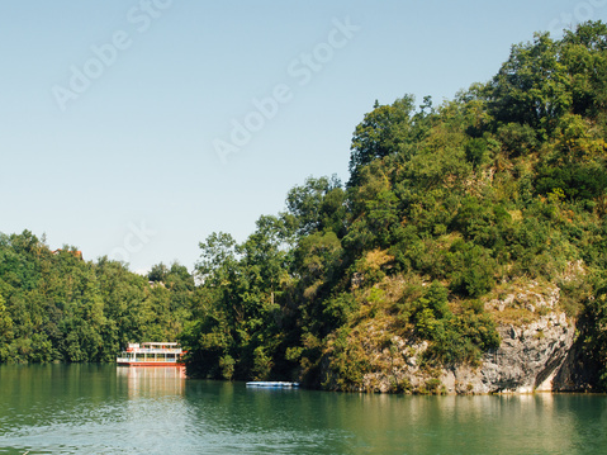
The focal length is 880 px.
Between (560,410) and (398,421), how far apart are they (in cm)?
1440

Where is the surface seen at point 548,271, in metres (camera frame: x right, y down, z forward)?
(21.38, 4.07, 81.03)

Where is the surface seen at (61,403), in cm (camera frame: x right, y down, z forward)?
(-1749, 1274, 6173)

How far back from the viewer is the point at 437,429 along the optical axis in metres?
47.1

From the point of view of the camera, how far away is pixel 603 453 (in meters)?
37.4

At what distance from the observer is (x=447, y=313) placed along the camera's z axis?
77410mm

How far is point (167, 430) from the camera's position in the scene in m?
45.7

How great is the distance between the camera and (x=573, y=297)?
3148 inches

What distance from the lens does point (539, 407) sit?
62550 millimetres

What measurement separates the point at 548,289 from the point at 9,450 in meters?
55.2

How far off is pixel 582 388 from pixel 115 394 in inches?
1613

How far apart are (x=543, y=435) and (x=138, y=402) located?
32.1m

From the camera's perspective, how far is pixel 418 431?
45752 mm

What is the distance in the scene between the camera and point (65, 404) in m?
60.8

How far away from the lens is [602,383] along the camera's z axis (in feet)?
254

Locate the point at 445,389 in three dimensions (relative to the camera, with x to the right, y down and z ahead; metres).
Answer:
(12.04, 13.98, 76.78)
